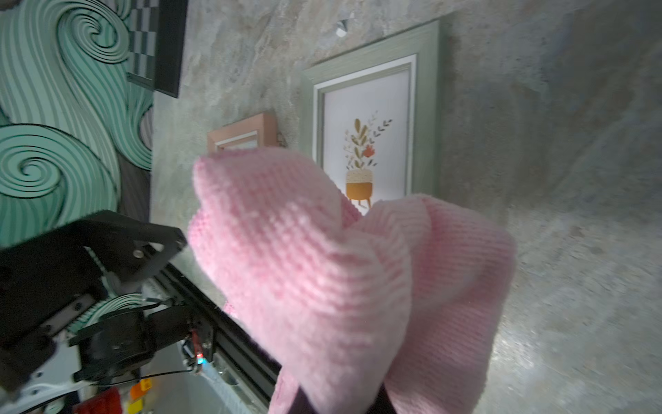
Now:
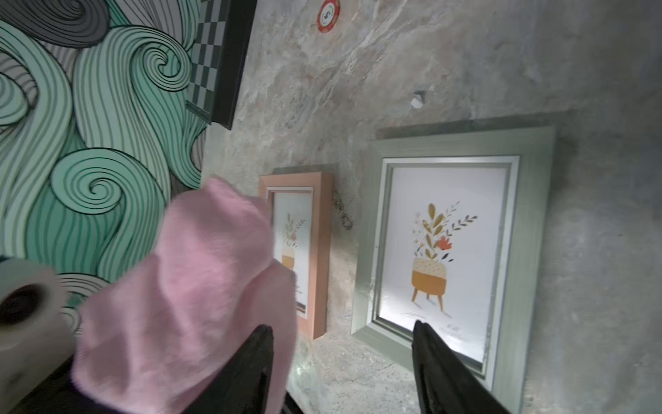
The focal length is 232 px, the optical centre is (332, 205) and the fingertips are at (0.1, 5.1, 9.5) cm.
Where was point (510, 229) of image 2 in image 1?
[413, 119]
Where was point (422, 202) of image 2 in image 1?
[349, 119]
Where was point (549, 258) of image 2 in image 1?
[446, 142]
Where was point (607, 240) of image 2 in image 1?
[484, 115]
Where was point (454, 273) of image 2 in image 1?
[378, 175]
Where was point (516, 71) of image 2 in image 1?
out of view
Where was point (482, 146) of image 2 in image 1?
[389, 52]
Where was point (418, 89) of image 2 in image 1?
[341, 18]
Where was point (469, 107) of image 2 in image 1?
[382, 26]
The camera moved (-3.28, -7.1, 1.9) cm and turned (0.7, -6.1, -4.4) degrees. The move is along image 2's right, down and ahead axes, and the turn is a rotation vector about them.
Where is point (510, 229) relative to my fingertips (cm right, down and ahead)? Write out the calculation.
Same point in image 1: (413, 119)
Lens distortion: small, but non-square pixels can throw off triangulation
Depth ~ 17.0 cm
Right of the camera ~ 13.0 cm
Down from the camera ~ 1.6 cm
From the fingertips = (right, down, depth) - fingertips = (13.0, 1.6, 17.0) - (0.1, 5.1, 9.5) = (12.9, -3.5, 7.5) cm
Between the fingers? no
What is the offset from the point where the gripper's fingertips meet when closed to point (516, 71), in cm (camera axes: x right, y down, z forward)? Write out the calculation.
Same point in image 1: out of view, so can't triangulate
Depth ~ 16.9 cm
Right of the camera ~ 13.4 cm
Down from the camera ~ -9.1 cm
From the fingertips = (right, down, depth) - fingertips = (13.4, -9.1, 16.9) - (0.1, 5.1, 9.5) = (13.3, -14.2, 7.4) cm
Between the fingers? no
